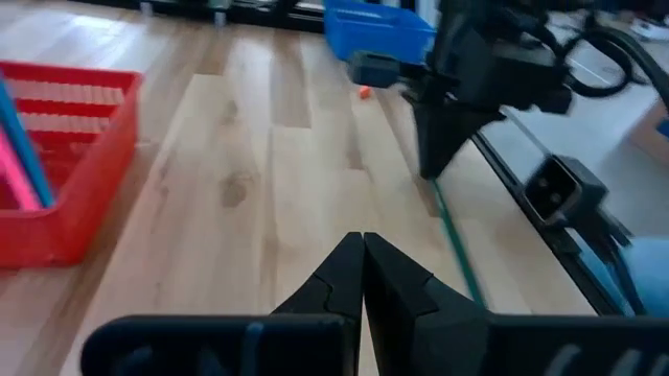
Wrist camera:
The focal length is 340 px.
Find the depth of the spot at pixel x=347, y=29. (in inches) I'd say 18.0 in.
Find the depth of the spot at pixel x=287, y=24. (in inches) I'd say 21.8 in.
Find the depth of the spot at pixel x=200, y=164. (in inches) I'd say 10.9 in.
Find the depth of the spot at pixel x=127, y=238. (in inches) I'd say 8.4 in.
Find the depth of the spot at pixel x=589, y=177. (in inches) I'd say 10.3 in.
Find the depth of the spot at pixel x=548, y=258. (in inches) I'd say 10.4 in.
